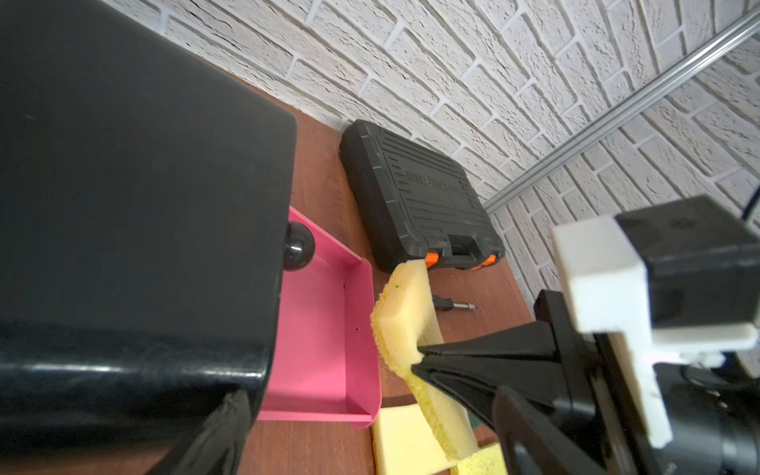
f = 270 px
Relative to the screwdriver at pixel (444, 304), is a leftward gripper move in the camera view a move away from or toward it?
Away from.
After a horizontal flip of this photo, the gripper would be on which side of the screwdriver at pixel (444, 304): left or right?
Right.
